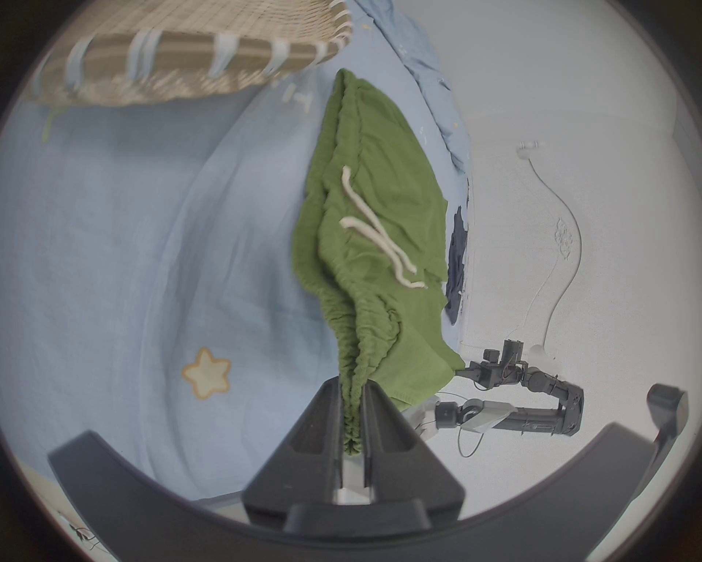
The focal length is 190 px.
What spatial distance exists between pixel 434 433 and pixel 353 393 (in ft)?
1.95

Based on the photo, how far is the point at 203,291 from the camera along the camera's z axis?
0.10 meters

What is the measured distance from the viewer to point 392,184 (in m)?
0.23

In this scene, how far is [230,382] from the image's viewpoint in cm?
11.6

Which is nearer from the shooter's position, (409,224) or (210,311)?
(210,311)

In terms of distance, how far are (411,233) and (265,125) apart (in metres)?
0.22

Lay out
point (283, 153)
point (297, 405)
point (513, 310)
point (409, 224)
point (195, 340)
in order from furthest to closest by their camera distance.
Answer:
point (513, 310)
point (409, 224)
point (297, 405)
point (283, 153)
point (195, 340)

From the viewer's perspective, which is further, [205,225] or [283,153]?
[283,153]

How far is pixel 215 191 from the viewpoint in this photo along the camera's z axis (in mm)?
102

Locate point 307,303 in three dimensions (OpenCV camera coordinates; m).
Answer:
(-0.040, 0.020, 0.171)

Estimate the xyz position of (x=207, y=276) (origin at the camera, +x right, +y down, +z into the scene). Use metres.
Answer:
(-0.093, -0.003, 0.105)

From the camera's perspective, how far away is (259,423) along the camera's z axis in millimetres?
131

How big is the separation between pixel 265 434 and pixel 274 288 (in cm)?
13.4

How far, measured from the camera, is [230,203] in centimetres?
11.2

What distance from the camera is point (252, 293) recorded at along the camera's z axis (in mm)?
131

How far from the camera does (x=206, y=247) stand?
0.10 m

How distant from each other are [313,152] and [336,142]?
2.6 cm

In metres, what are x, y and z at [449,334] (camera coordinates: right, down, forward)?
(0.393, 0.214, 0.694)

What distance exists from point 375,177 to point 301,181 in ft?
0.30

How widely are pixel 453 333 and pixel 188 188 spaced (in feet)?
3.00

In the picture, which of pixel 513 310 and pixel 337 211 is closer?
pixel 337 211

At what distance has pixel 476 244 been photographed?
0.94 m

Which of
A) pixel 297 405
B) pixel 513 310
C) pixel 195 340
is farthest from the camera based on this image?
pixel 513 310
